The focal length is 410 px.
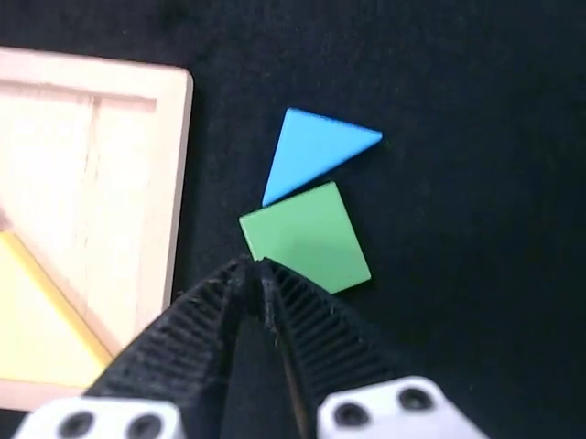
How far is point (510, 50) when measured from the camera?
15.1cm

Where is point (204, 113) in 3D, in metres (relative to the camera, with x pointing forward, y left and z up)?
(0.151, 0.030, 0.036)

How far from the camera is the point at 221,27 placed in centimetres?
15.1

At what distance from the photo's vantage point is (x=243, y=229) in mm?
150

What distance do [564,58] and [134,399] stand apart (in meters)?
0.17

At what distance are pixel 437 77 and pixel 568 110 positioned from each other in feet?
0.16

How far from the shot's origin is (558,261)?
0.493 ft

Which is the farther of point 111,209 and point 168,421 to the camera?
point 111,209

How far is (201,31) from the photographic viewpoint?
151 millimetres

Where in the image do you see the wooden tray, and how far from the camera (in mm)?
(179, 183), 148 mm

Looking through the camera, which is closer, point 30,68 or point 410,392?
point 410,392

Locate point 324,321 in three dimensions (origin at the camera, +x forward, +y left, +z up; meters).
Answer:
(0.101, -0.009, -0.026)

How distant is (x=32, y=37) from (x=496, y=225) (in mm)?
181

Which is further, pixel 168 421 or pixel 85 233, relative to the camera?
pixel 85 233

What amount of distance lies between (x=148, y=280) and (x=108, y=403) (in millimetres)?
74

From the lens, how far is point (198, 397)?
0.08 meters

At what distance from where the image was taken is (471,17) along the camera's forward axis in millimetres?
151

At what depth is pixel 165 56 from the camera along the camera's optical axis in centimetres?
15.1
